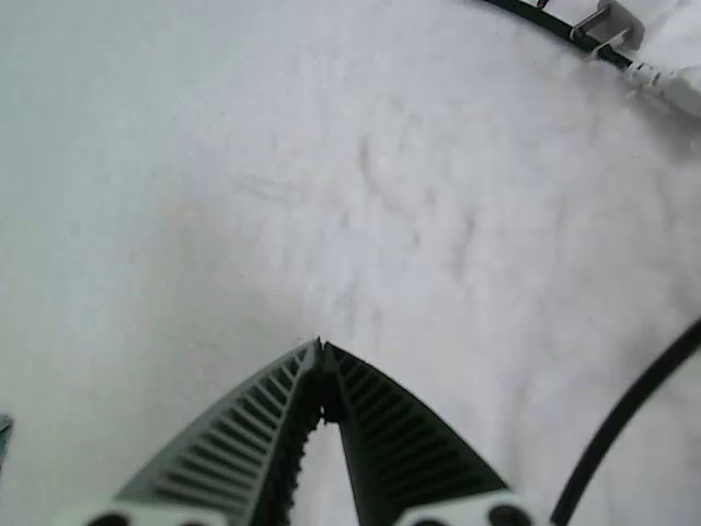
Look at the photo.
What's the camera depth reading for point <523, 471>? Tell me briefly.
Depth: 15cm.
Point <418, 300> is less than 10cm from camera, true?
no
the depth at point <484, 492>? Tell me briefly.
Somewhere near 8cm.
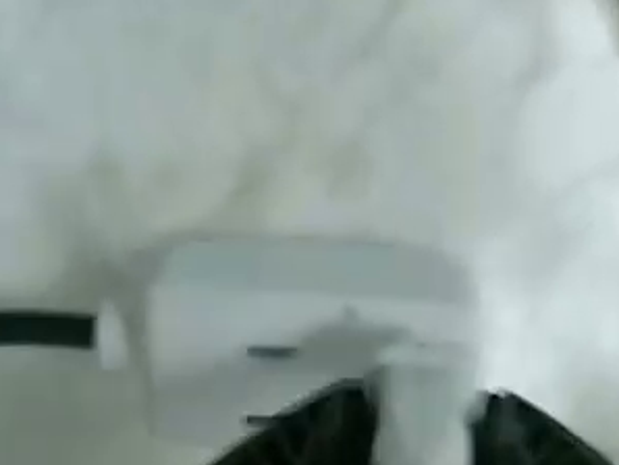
What's the camera depth reading for point <611, 383>? Tell me briefly.
Depth: 14cm.
Point <458, 370> is less than 6cm from camera, true?
no
the depth at point <165, 295>? Tell me briefly.
Somewhere near 14cm.
